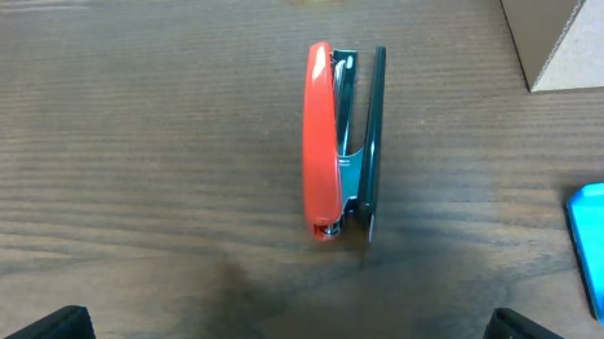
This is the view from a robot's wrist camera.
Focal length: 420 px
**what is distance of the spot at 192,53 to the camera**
0.250 m

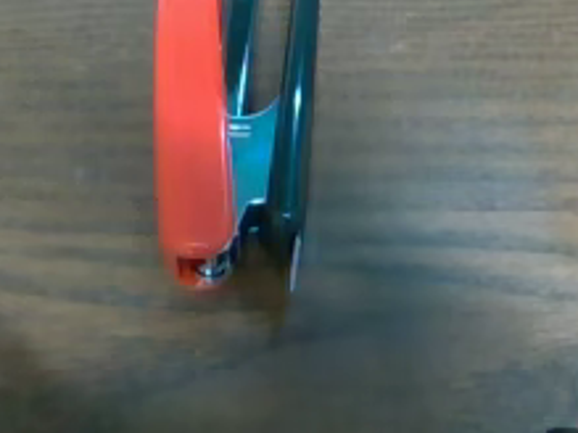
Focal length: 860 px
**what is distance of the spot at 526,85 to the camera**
0.209 m

